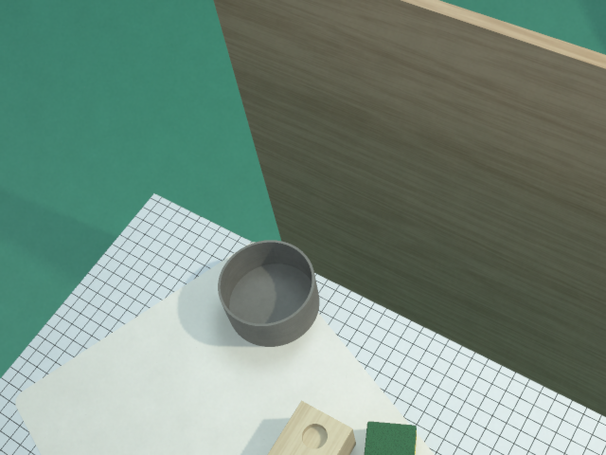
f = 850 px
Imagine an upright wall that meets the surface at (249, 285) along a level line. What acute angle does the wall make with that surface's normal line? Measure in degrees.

0 deg

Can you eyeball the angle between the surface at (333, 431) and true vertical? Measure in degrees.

90 deg

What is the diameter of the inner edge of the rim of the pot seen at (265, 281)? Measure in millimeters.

127 mm

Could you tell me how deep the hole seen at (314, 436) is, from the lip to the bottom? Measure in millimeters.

10 mm

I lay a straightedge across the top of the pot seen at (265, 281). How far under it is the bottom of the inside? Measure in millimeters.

59 mm

